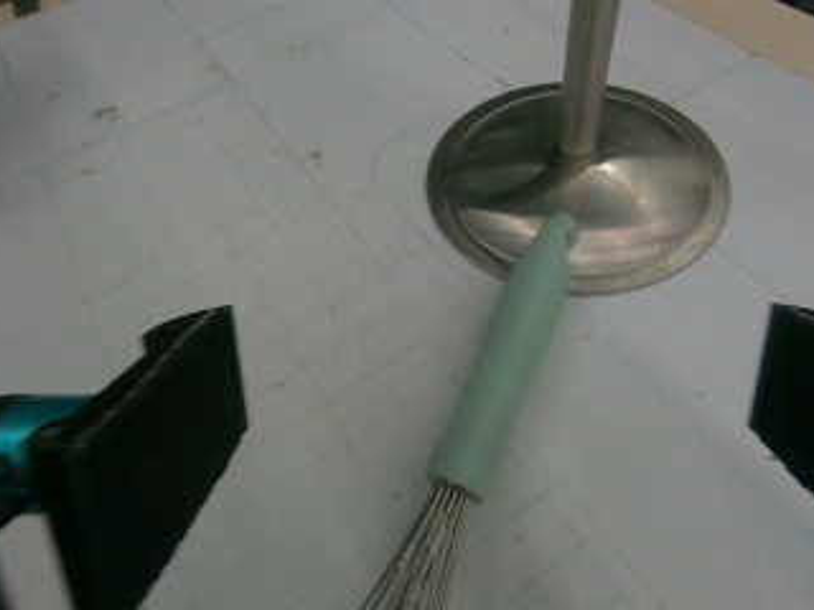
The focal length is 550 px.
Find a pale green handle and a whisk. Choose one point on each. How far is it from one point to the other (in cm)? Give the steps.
Pale green handle: at (522, 324), depth ≈ 20.6 cm
Whisk: at (413, 583), depth ≈ 17.6 cm
Difference in the image plane ≈ 9.1 cm
Depth difference = 20.6 − 17.6 = 3.0 cm
Straight-line distance = √(difference in the image plane² + depth difference²) = √(9.1² + 3.0²) = 9.6 cm
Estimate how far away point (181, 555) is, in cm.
19.3
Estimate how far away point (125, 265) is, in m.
0.273
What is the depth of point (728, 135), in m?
0.285
